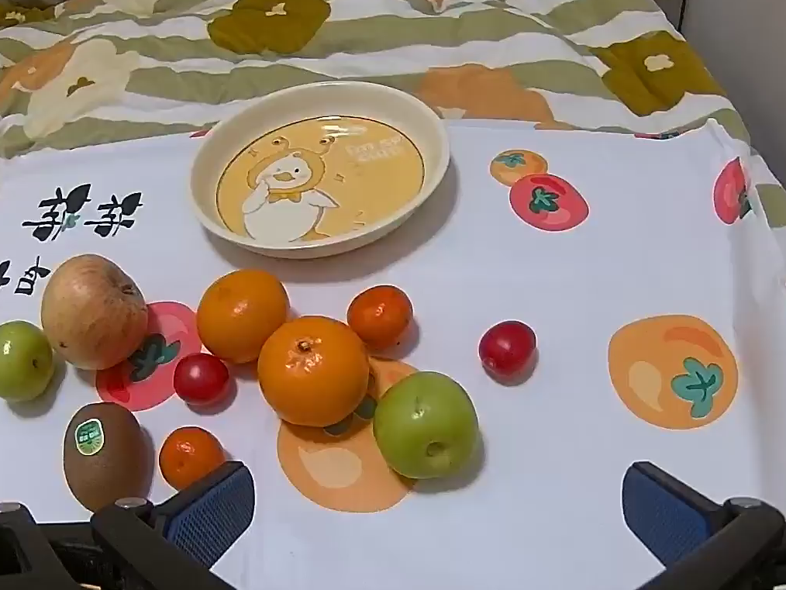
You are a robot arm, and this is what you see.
Operator: Could you tell me the width of the green apple at x=426, y=433? A rough figure will do.
Robot: 5 centimeters
Operator: Determine whether the big orange at x=315, y=362 is wider than 9 centimeters. Answer yes or no.
Robot: no
Operator: distance camera the big orange at x=315, y=362
A rough figure will do.
Robot: 29 centimeters
Operator: How far would I have to move to get from the cream plate at x=318, y=170 to the big orange at x=315, y=362 in a straight line? A rough figure will do.
Robot: 20 centimeters
